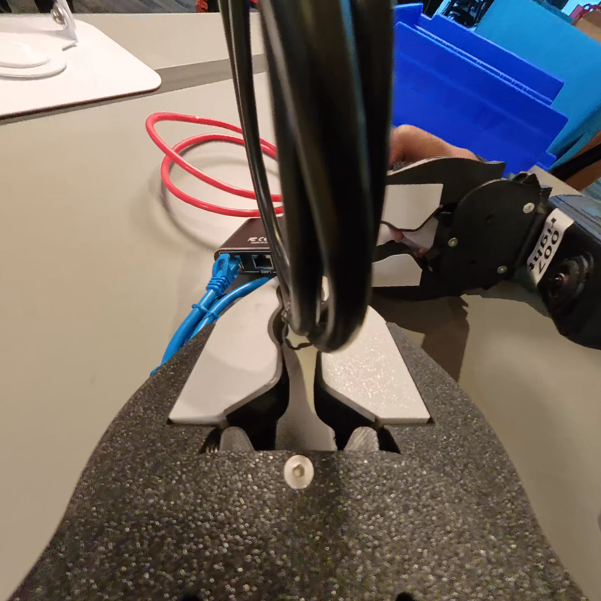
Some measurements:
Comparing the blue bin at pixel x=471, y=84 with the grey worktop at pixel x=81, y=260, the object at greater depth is the blue bin.
